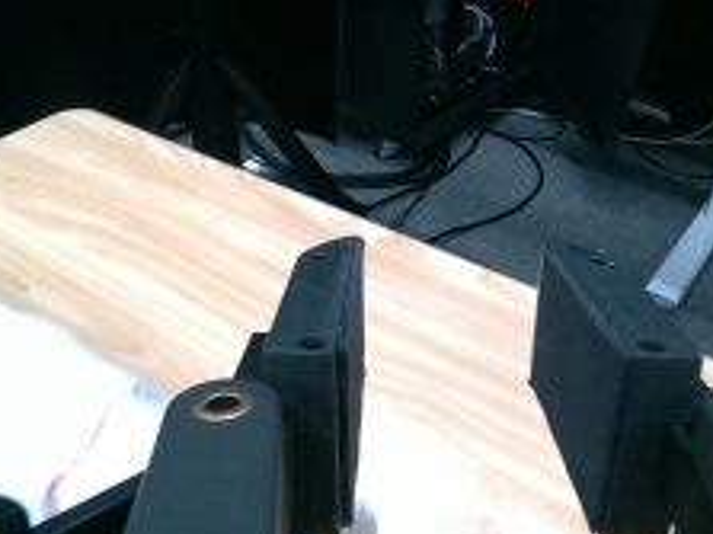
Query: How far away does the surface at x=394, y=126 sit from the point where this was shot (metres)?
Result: Approximately 1.612 metres.
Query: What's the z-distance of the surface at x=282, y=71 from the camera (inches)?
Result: Roughly 65.3 inches from the viewpoint.
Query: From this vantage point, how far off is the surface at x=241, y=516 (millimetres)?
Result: It's about 55 millimetres away.
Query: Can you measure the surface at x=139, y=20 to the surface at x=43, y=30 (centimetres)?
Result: Around 21.3 centimetres, point to point.
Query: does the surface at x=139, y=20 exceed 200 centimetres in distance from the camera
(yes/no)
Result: no
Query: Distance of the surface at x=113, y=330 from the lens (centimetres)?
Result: The surface at x=113, y=330 sits about 40.9 centimetres away.
